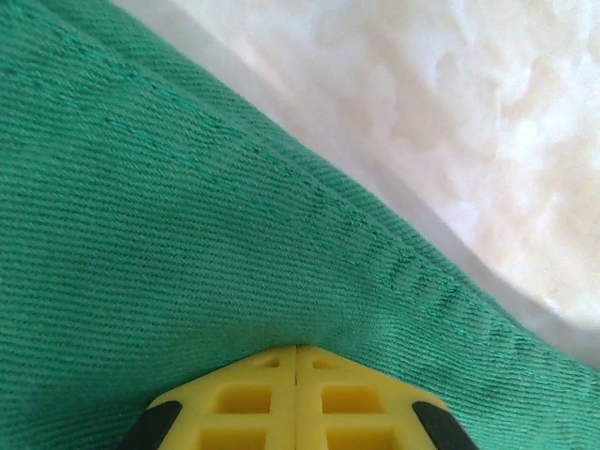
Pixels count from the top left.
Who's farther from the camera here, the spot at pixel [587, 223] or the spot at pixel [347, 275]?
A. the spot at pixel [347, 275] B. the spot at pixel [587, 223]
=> B
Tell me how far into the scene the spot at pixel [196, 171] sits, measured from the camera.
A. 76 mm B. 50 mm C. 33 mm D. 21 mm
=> A
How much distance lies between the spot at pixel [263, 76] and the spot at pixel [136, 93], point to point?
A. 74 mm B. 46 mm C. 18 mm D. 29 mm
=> D
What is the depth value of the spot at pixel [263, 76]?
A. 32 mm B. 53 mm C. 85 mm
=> C
